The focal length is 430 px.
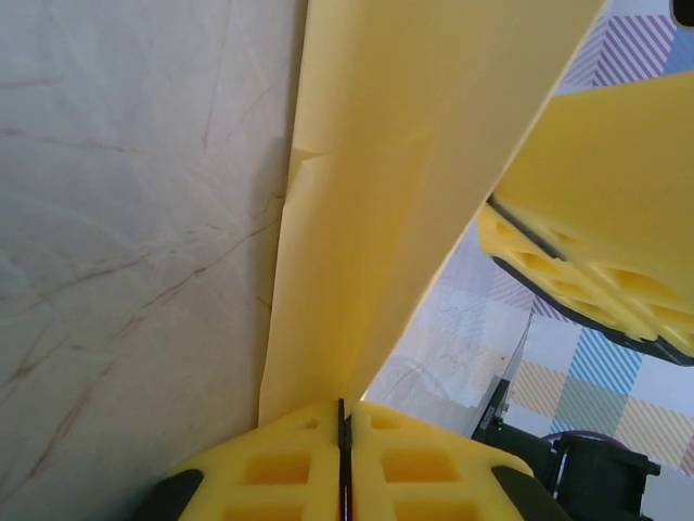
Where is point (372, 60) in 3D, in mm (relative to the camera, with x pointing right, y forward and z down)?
(5, 67, -32)

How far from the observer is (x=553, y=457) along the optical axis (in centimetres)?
40.8

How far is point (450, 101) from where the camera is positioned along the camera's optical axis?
67 millimetres

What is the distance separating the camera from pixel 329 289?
0.08 metres

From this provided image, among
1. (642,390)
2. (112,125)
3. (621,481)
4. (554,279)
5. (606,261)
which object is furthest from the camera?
(642,390)

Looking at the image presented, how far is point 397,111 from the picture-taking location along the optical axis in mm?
70

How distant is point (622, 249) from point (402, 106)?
39 millimetres

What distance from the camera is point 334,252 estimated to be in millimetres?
78

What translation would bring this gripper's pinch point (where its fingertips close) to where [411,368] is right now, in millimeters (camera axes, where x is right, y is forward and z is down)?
(26, 69, 5)

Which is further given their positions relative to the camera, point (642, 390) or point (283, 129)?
point (642, 390)

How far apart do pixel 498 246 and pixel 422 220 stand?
26 mm

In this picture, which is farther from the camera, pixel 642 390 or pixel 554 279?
pixel 642 390

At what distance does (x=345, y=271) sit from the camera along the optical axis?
0.263 feet

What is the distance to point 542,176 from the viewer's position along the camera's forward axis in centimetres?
6.1

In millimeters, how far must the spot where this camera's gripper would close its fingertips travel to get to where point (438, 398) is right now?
142

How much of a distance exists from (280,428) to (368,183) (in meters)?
0.05

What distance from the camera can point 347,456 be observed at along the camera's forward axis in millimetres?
73

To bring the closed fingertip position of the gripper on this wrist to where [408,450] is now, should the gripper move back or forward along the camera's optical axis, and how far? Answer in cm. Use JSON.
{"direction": "back", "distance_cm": 2.3}

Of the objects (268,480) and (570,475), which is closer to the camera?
(268,480)

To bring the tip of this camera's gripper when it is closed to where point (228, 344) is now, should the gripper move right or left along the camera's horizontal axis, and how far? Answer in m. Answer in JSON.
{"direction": "left", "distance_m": 0.019}

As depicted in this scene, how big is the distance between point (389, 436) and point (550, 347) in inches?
28.42

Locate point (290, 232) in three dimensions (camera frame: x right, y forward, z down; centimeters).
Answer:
(-0.9, 7.2, -0.5)

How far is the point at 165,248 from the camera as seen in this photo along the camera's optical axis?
0.173ft

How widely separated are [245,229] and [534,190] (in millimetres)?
43

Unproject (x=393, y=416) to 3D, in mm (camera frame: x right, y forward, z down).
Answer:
(10, 80, 29)

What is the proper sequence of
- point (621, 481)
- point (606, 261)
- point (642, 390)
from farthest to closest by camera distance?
1. point (642, 390)
2. point (621, 481)
3. point (606, 261)

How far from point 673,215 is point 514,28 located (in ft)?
0.11
